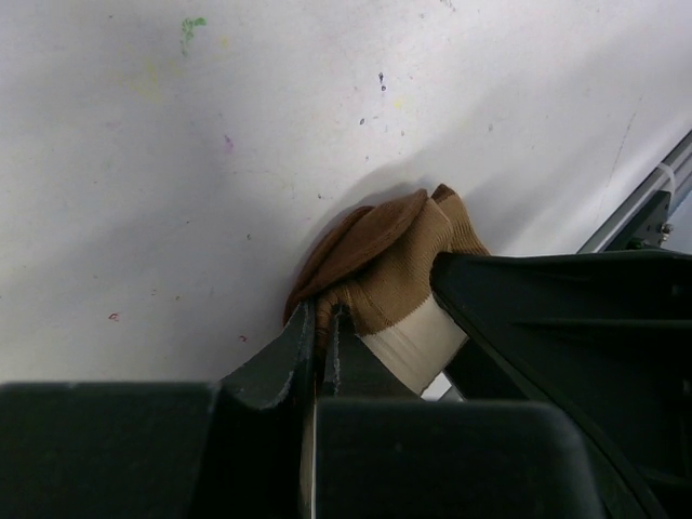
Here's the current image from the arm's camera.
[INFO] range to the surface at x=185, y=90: 11 centimetres
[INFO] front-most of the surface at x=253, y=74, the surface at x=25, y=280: the surface at x=25, y=280
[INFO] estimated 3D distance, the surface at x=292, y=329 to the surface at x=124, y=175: 6 centimetres
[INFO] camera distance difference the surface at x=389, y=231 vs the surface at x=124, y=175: 4 centimetres
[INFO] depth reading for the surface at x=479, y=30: 18 centimetres
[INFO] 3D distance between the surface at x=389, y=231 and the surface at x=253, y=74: 7 centimetres
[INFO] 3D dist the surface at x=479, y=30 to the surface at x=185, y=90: 13 centimetres
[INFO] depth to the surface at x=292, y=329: 11 centimetres
